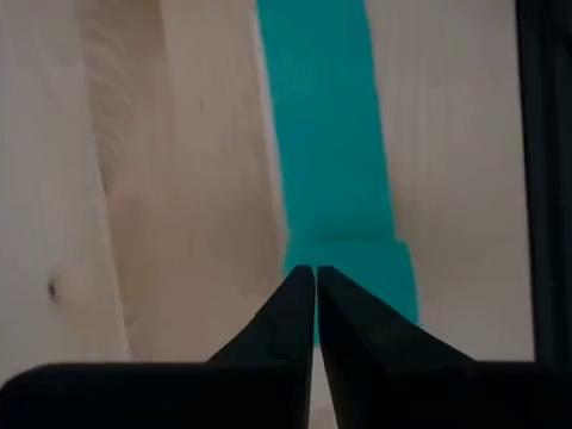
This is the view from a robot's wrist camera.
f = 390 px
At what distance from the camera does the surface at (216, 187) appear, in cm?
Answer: ~18.9 cm
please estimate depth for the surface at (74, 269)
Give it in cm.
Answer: ~19.8 cm
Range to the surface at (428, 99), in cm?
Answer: ~17.8 cm
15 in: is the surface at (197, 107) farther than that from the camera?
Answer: No
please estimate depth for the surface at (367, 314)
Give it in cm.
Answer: ~7.5 cm
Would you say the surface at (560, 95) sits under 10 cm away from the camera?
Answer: No
